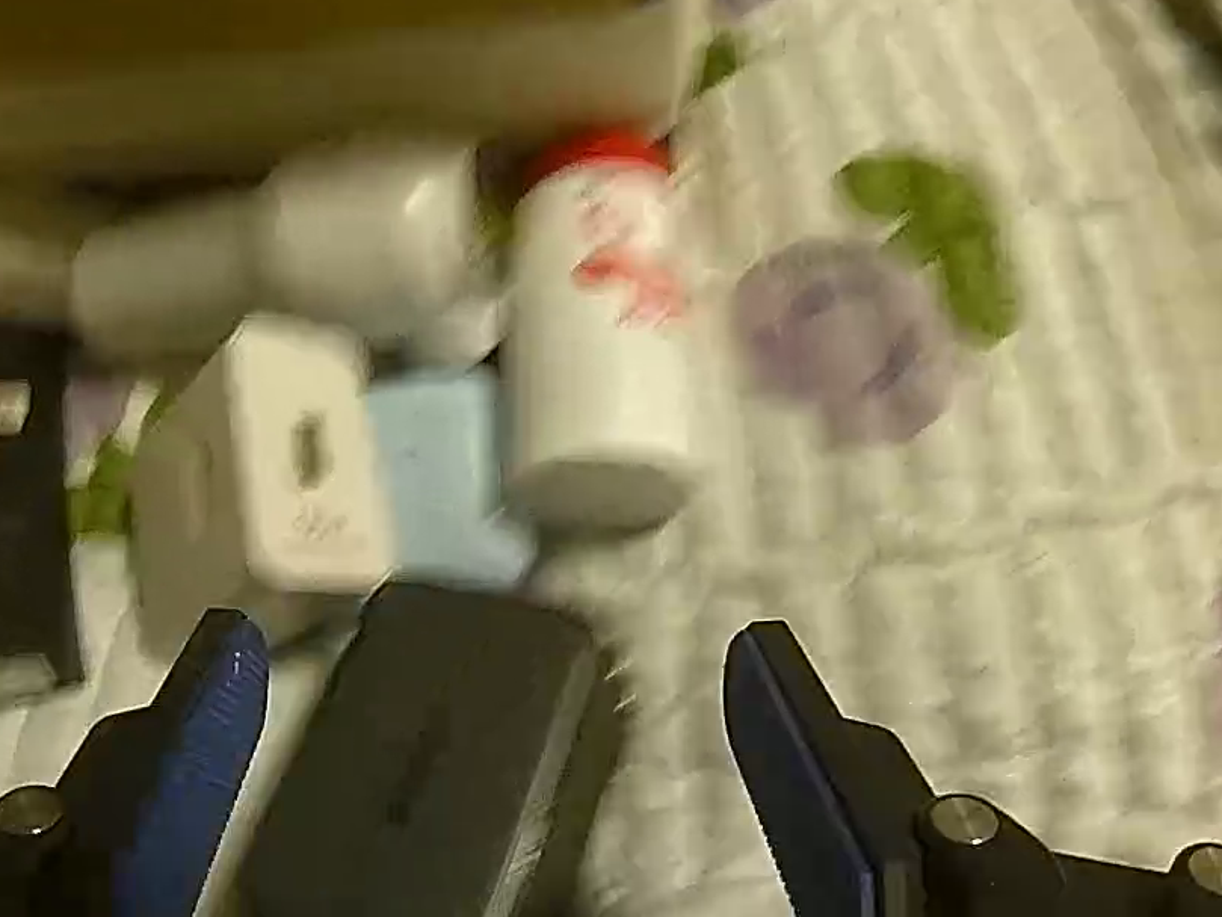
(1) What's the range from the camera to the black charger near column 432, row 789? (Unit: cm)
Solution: 12.8cm
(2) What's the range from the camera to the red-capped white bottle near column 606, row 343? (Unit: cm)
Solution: 16.7cm
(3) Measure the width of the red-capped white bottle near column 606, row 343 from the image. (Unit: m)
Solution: 0.036m
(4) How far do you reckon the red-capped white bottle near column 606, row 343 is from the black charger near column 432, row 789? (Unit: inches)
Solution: 3.3in
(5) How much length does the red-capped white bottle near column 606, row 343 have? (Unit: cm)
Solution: 7.6cm
